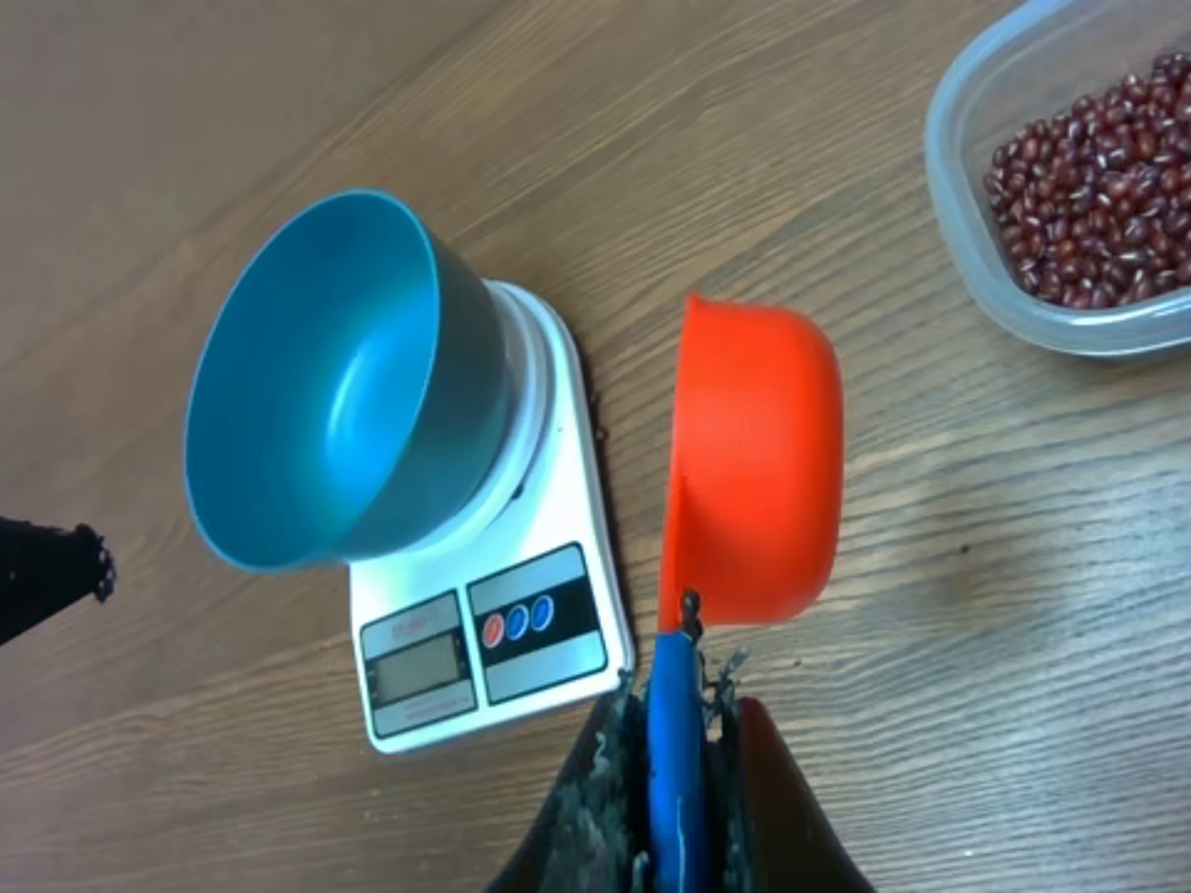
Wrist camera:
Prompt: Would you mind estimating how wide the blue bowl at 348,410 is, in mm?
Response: 163 mm

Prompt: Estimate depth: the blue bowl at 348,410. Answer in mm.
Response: 412 mm

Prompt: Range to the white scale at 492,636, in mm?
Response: 359 mm

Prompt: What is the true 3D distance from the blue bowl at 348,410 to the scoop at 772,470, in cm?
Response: 33.8 cm

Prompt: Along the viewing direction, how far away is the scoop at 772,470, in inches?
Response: 5.4 in

